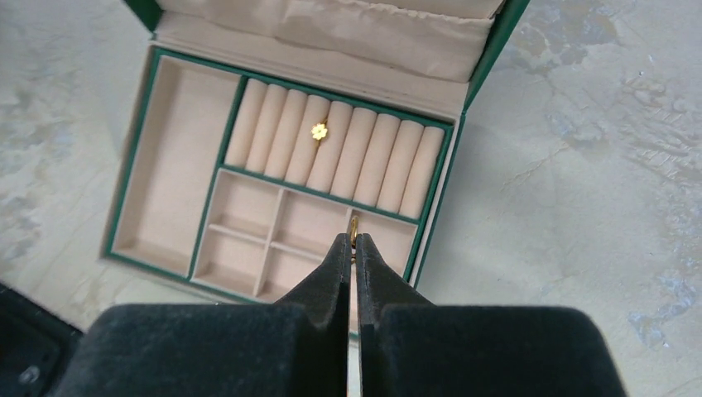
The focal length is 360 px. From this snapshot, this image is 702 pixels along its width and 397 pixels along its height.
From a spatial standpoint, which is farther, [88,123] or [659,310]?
[88,123]

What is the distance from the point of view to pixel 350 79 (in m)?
0.237

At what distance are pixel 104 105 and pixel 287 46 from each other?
0.197 metres

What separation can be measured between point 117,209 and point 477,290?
0.280 metres

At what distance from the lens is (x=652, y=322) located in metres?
0.278

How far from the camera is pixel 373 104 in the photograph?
0.240m

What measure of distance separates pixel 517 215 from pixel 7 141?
1.510ft

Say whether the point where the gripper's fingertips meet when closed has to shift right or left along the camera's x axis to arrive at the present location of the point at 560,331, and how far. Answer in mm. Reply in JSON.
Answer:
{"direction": "right", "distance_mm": 20}

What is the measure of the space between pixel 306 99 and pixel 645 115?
25.9 cm

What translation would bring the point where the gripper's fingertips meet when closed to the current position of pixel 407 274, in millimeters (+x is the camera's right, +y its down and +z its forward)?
(35, 31, 90)

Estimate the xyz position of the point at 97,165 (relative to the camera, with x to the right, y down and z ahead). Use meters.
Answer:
(-0.236, -0.035, 0.322)

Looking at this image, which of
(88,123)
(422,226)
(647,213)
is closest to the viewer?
(422,226)

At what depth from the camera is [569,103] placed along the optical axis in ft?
0.919

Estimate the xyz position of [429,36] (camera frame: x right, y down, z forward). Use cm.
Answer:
(4.0, -9.4, 20.0)

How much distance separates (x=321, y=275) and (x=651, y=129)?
1.002ft

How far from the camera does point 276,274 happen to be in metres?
0.262

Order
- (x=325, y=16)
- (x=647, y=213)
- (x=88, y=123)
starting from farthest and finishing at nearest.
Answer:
1. (x=88, y=123)
2. (x=647, y=213)
3. (x=325, y=16)

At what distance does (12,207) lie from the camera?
0.333 m

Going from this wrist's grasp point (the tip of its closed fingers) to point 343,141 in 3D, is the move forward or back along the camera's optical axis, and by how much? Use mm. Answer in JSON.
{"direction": "forward", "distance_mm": 96}

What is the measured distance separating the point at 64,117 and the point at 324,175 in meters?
0.264

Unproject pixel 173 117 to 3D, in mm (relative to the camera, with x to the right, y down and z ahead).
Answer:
(-139, -65, 270)

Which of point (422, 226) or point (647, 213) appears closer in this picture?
point (422, 226)

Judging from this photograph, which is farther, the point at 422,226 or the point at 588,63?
the point at 588,63

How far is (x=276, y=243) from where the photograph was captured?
0.820 ft

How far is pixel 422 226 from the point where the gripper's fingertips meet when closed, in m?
0.097

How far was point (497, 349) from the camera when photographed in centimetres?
3.1

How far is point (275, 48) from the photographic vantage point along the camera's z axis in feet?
0.796
